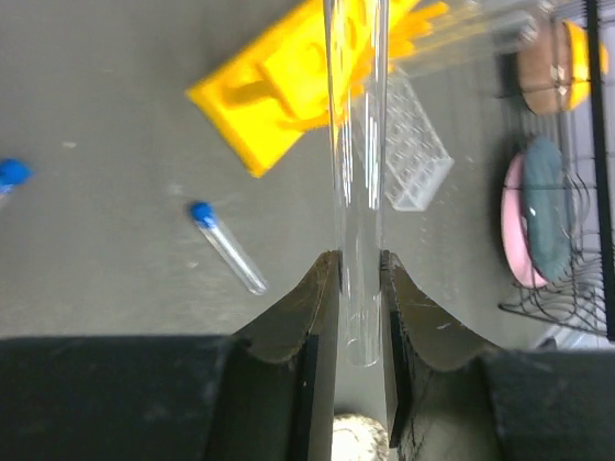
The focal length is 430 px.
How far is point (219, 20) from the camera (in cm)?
31.2
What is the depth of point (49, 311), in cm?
24.2
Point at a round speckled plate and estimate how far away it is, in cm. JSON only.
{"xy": [547, 210], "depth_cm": 54.9}
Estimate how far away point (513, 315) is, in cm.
63.2
